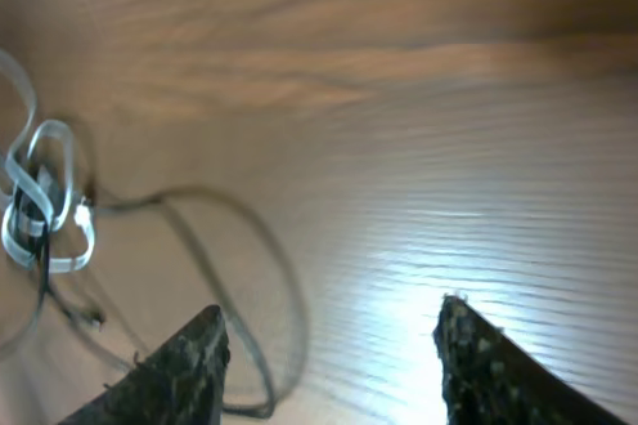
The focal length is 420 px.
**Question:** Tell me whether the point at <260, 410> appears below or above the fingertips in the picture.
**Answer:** below

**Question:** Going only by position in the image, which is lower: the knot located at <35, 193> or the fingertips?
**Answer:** the fingertips

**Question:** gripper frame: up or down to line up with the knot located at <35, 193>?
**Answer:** down

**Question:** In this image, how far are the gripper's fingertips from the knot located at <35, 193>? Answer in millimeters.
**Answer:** 384

